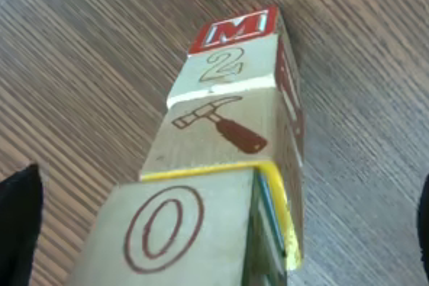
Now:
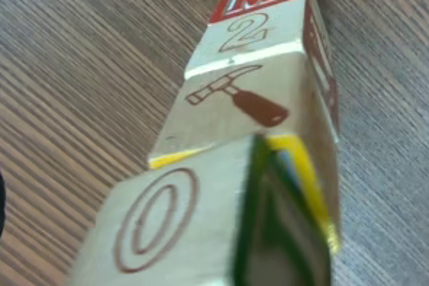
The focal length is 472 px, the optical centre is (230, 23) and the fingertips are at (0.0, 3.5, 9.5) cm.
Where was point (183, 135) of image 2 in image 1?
[172, 156]
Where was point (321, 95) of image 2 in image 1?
[289, 125]
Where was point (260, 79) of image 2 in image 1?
[240, 109]
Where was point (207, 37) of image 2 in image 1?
[188, 66]
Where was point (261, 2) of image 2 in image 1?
[237, 36]
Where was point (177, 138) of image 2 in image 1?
[166, 159]
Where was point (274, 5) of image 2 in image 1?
[249, 40]
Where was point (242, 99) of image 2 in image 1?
[225, 127]
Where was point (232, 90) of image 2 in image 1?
[215, 118]
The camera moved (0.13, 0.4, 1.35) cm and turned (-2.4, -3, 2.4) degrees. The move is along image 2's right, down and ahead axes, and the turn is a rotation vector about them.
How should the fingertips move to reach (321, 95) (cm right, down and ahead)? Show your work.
Same point in image 1: (289, 125)
Lens distortion: small
Without the rotation = (289, 125) rotated by (2.4, 3, -2.4) degrees = (318, 102)
Shift in y = 102 - 95 = 7 px, too small to triangulate
Depth by eye ≈ 10.7 cm
Right of the camera = (x - centre x) * depth / focal length = (321 - 230) * 10.7 / 472 = 2.1 cm
Down from the camera = (y - centre y) * depth / focal length = (95 - 23) * 10.7 / 472 = 1.6 cm
Offset = (right, down, depth) - fingertips = (2.1, 1.6, 10.7) - (0.0, 3.5, 9.5) = (2.1, -1.9, 1.2) cm
Would closing now pinch that exact spot? no
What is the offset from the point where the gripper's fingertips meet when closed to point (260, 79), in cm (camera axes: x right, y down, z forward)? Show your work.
Same point in image 1: (240, 109)
Lens distortion: small
Without the rotation = (240, 109) rotated by (2.4, 3, -2.4) degrees = (268, 88)
Shift in y = 88 - 79 = 9 px, too small to triangulate
Depth by eye ≈ 10.1 cm
Right of the camera = (x - centre x) * depth / focal length = (260 - 230) * 10.1 / 472 = 0.6 cm
Down from the camera = (y - centre y) * depth / focal length = (79 - 23) * 10.1 / 472 = 1.2 cm
Offset = (right, down, depth) - fingertips = (0.6, 1.2, 10.1) - (0.0, 3.5, 9.5) = (0.6, -2.3, 0.6) cm
Would closing now pinch that exact spot? no
